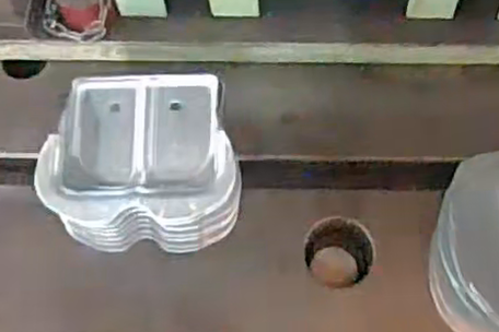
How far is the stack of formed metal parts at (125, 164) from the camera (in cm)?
51.1
